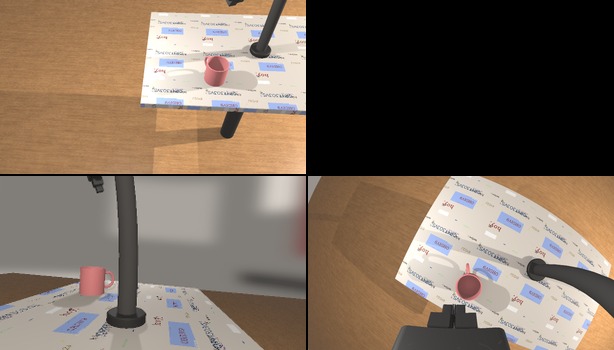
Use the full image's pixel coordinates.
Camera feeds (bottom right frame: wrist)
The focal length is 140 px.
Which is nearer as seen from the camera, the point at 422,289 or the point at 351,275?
the point at 422,289

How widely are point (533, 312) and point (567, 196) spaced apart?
61.84 inches

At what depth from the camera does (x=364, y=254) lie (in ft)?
4.675

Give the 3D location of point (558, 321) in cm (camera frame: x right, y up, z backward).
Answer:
(44.3, -26.3, -48.0)

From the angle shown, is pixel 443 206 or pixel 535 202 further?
pixel 535 202

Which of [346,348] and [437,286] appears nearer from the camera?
[437,286]

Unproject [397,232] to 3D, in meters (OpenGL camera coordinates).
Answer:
(-0.691, 0.325, -1.379)

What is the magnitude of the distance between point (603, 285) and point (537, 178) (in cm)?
165.6

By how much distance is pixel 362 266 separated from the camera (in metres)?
1.423

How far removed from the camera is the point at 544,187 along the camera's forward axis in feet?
4.021

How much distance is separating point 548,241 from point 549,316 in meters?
0.324

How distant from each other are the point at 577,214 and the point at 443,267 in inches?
66.72

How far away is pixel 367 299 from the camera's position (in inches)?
55.10

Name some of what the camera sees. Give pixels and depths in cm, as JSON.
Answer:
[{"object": "mug", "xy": [468, 286], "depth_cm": 52.5}]

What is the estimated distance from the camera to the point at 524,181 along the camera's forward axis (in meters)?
1.253

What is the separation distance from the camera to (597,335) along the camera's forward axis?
3.472ft

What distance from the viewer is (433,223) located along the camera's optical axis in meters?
0.554

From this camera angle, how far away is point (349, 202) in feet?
4.954
